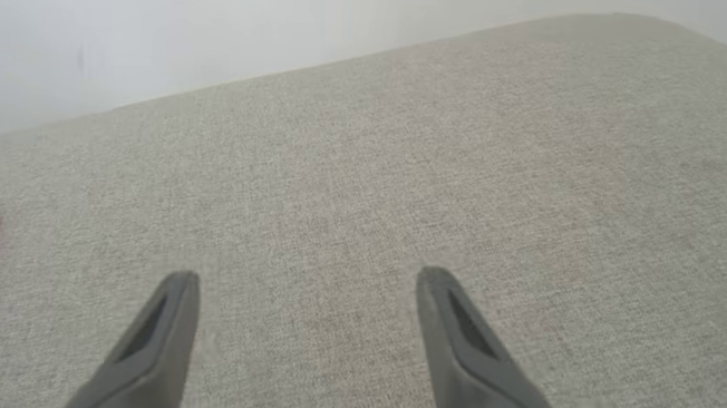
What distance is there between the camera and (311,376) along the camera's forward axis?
16.0 cm

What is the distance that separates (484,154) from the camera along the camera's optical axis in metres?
0.25

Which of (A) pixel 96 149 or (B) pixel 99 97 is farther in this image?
(B) pixel 99 97

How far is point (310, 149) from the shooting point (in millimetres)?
272

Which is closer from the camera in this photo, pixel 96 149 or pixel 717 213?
pixel 717 213

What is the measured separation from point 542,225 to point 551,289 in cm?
3.3

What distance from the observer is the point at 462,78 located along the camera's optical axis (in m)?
0.33

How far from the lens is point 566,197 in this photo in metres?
0.22

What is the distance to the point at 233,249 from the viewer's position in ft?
0.69

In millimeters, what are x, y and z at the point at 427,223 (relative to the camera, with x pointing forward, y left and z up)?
(214, -25, -8)

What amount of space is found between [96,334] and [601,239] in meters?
0.18

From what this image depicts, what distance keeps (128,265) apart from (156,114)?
16.7 cm

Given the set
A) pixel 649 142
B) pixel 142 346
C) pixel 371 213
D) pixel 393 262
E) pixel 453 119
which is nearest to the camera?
pixel 142 346

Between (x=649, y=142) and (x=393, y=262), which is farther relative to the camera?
(x=649, y=142)

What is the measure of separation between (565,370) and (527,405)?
0.09 m

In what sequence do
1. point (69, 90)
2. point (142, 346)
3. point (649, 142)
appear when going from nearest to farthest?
point (142, 346)
point (649, 142)
point (69, 90)

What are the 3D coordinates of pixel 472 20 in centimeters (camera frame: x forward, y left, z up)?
(57.8, -10.8, 18.1)

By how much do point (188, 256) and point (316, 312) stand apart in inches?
2.43

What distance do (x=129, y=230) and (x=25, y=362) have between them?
0.239ft

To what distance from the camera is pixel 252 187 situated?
247 mm

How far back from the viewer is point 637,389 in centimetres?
14.9

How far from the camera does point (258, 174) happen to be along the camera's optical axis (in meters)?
0.26

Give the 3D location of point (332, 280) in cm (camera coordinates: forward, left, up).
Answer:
(19.2, 1.1, -2.7)
